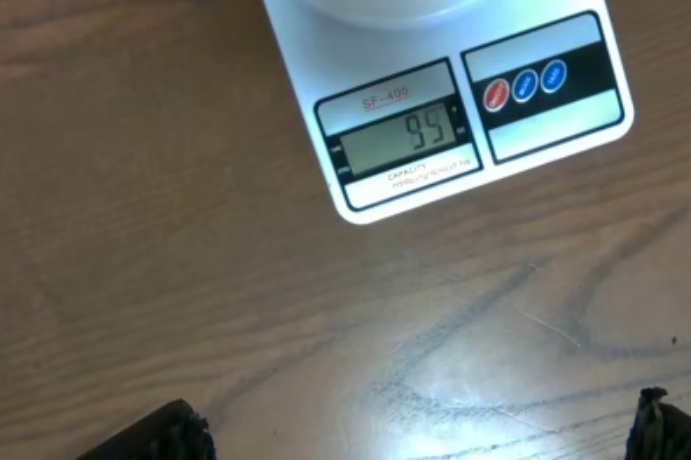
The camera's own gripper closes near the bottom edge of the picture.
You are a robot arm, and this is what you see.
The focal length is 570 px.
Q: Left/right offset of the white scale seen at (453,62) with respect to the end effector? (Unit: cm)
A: 1.6 centimeters right.
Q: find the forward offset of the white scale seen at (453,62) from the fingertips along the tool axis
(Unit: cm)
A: 20.4 centimeters.
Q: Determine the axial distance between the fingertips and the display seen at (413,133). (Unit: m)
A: 0.194 meters.
